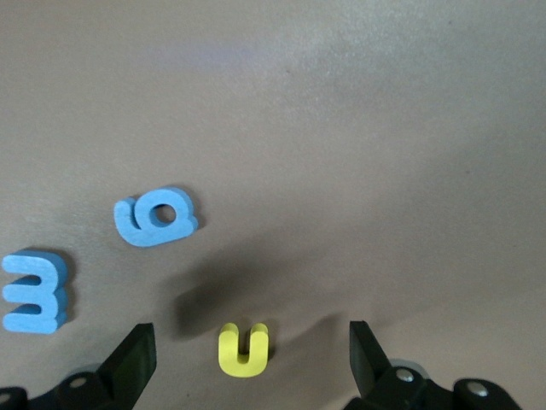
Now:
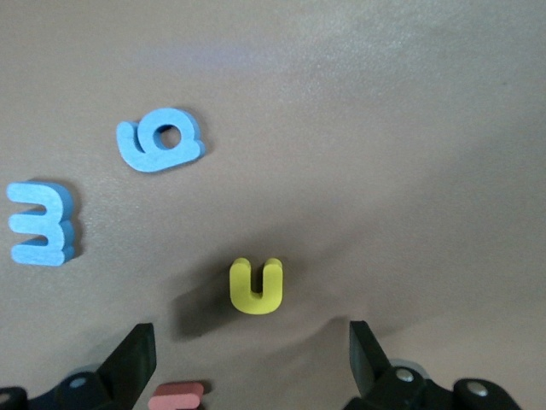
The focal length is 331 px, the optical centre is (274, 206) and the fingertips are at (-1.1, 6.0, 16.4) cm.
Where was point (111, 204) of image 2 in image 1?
[105, 272]
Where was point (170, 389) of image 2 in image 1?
out of view
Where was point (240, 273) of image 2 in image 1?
[228, 341]
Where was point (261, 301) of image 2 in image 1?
[247, 365]
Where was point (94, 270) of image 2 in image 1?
[86, 333]
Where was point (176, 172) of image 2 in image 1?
[170, 245]
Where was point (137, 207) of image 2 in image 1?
[131, 275]
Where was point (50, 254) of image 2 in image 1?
[43, 322]
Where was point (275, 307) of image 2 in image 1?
[261, 369]
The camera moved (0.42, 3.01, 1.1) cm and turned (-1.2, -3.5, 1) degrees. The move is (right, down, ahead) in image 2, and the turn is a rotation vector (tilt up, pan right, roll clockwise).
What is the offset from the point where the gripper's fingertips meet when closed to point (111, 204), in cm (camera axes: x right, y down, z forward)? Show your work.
Match in image 1: (105, 272)
Lens distortion: small
Corrected for the turn = (105, 272) rotated by (1.2, 3.5, -1) degrees = (131, 266)
Shift in y = 266 - 204 = 62 px
Pixels from centre = 266 - 206 = 60 px
Depth = (focal length × move down - pixels from centre × move ahead) / shift = (331 × 3.01 - 60 × 1.1) / 62 = (996.31 - 66) / 62 = 930.31 / 62 = 15.0 cm
Right of the camera = (x - centre x) × depth / focal length = (111 - 274) × 15.0 / 331 = -7.4 cm
Down from the camera = (y - centre y) × depth / focal length = (204 - 206) × 15.0 / 331 = -0.1 cm
From the fingertips = (right, down, depth) - fingertips = (-7.4, -0.1, 15.0) - (-1.1, 6.0, 16.4) = (-6.3, -6.1, -1.4) cm
Between the fingers? no
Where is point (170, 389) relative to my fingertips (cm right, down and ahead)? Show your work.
Match in image 1: out of view, so can't triangulate
Estimated depth ≈ 16.1 cm
Right of the camera = (x - centre x) × depth / focal length = (170 - 274) × 16.1 / 331 = -5.1 cm
Down from the camera = (y - centre y) × depth / focal length = (389 - 206) × 16.1 / 331 = 8.9 cm
From the fingertips = (right, down, depth) - fingertips = (-5.1, 8.9, 16.1) - (-1.1, 6.0, 16.4) = (-4.0, 2.9, -0.3) cm
Between the fingers? no
